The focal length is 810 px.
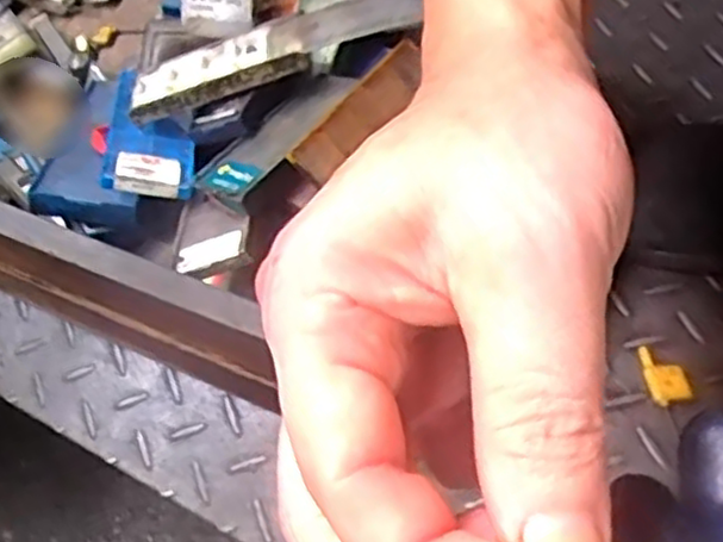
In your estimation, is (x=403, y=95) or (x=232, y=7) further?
(x=232, y=7)

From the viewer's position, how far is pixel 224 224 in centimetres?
37.1

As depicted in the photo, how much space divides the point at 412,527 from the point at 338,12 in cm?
30.2

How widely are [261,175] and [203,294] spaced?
63 millimetres

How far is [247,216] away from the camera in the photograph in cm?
36.1

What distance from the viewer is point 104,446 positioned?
447mm

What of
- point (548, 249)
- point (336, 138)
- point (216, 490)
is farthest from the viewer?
point (216, 490)

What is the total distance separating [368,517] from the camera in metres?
0.16

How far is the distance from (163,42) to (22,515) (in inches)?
17.45

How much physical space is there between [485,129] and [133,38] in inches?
16.73

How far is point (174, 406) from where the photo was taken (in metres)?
0.45

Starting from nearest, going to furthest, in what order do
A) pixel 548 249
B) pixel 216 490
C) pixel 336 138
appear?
pixel 548 249 < pixel 336 138 < pixel 216 490

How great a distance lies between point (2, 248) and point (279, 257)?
0.26m

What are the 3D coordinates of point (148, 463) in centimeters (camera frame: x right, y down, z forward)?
(-11.8, 10.6, 44.0)

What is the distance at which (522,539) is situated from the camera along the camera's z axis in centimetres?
15.9

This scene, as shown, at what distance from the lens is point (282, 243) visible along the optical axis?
0.18 m

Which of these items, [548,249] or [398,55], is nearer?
[548,249]

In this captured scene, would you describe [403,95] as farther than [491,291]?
Yes

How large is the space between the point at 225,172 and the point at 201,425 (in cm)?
14.7

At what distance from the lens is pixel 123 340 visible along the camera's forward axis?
1.412ft

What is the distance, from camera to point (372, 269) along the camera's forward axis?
0.17m

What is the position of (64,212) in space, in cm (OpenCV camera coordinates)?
(-15.0, -2.9, 39.0)

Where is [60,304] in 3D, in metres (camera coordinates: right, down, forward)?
(-0.166, 0.019, 0.427)
